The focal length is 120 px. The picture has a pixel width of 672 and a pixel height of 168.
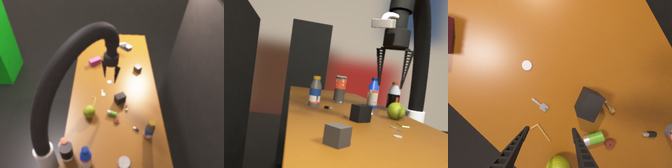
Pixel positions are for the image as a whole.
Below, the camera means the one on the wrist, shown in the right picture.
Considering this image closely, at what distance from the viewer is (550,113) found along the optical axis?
0.304m

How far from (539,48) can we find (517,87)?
0.360ft

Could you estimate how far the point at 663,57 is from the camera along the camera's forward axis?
27.3 cm

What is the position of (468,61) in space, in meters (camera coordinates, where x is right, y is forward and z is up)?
(-0.216, 0.275, 0.052)

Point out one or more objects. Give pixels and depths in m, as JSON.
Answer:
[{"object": "block", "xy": [589, 104], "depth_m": 0.241}, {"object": "coin", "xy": [526, 65], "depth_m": 0.275}, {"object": "battery", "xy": [593, 138], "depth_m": 0.293}, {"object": "hex key", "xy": [541, 130], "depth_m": 0.309}, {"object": "gear", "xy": [609, 143], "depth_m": 0.310}, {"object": "plug", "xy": [650, 133], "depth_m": 0.305}]

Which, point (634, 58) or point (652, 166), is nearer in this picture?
point (634, 58)

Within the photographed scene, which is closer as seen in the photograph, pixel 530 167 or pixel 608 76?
pixel 608 76

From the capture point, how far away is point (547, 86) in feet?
0.944

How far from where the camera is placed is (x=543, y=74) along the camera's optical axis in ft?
0.923

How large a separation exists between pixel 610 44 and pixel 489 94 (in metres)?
0.318

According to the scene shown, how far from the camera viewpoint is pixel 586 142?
0.293m

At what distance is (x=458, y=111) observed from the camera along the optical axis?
301mm

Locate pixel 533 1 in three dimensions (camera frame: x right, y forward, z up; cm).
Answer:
(-5.8, 24.8, 17.6)

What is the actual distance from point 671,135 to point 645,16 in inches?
11.73

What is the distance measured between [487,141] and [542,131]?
1437 mm

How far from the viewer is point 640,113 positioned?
30.4cm

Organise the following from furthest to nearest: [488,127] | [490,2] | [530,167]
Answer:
[530,167] > [488,127] > [490,2]

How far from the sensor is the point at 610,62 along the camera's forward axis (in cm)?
27.6
